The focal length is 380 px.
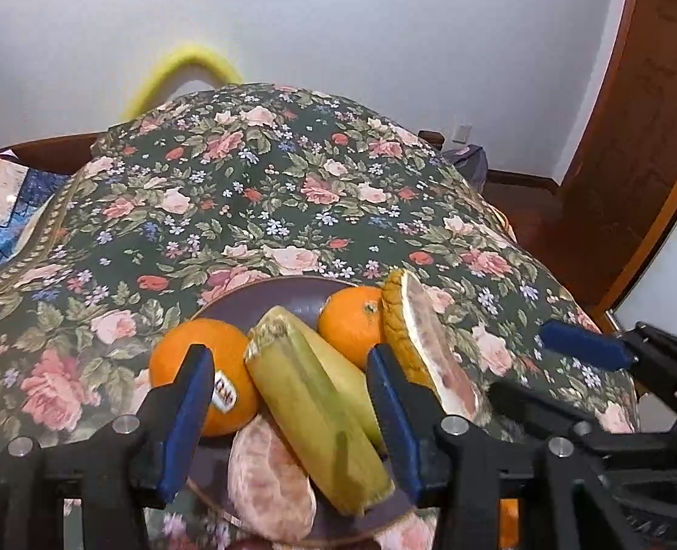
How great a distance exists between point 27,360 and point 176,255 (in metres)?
0.183

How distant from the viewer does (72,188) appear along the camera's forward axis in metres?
0.438

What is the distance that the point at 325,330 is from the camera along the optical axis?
0.240 metres

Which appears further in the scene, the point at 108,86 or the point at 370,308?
the point at 108,86

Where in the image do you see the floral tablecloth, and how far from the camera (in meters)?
(267, 195), 0.439 meters

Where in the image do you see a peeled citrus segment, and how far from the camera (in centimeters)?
[270,475], 17.1 centimeters

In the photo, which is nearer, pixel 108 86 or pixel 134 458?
pixel 134 458

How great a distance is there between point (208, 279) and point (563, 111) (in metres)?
2.259

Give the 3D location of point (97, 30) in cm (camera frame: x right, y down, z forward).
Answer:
(-83.1, -87.2, 90.7)

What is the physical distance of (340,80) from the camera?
1365 mm

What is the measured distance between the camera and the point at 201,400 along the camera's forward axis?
98 mm

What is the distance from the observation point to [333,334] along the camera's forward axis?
0.777 feet

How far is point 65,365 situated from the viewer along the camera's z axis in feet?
0.634

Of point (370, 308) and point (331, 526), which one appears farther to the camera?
point (370, 308)

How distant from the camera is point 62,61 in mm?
927

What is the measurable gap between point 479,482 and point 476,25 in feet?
5.818

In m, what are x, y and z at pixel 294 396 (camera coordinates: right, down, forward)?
(-0.020, 0.058, 0.171)

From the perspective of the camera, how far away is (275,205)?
432mm

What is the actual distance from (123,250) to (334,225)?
8.97 inches
